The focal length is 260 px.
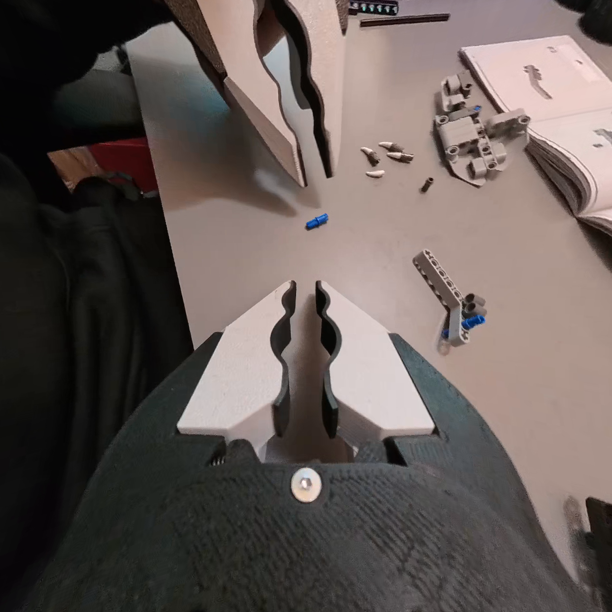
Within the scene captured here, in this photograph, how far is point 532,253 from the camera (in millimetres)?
181

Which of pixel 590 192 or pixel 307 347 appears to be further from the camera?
pixel 590 192

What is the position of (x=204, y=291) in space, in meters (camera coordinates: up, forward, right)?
(0.009, 0.160, -0.063)

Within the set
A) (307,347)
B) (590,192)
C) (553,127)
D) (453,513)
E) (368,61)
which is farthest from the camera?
(368,61)

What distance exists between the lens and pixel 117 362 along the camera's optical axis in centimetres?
17.2

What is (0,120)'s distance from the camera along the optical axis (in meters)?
0.22

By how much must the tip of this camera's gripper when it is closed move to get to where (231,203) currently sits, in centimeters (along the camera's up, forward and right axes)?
(5.8, 2.9, -5.2)

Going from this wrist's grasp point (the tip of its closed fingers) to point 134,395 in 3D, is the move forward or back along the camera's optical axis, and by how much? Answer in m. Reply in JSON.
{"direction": "forward", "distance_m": 0.022}

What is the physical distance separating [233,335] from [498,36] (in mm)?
396

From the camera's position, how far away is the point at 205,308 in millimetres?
157

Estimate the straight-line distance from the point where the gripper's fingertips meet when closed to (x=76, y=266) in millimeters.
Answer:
169

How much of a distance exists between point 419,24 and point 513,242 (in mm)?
253

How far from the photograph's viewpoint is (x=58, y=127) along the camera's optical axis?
25.3 cm

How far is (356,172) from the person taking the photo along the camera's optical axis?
196 millimetres

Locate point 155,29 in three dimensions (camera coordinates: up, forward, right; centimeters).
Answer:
(25.3, 23.5, -13.7)

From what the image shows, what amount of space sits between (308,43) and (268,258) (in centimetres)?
11.2

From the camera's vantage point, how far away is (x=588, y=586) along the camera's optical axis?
12.3cm

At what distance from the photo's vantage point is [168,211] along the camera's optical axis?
17.6cm

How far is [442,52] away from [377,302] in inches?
10.61

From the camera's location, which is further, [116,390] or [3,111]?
[3,111]

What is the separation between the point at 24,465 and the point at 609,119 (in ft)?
1.55

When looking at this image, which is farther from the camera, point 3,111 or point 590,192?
point 3,111

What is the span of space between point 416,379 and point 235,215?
156 millimetres

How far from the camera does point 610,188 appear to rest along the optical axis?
0.603 feet

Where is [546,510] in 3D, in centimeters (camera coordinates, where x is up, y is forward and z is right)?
(-10.5, 13.2, 12.4)

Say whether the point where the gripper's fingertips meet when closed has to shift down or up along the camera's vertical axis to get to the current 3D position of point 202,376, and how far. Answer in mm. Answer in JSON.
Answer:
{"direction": "down", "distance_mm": 36}

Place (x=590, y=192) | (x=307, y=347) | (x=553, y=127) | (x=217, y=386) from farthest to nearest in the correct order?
(x=553, y=127) → (x=590, y=192) → (x=307, y=347) → (x=217, y=386)
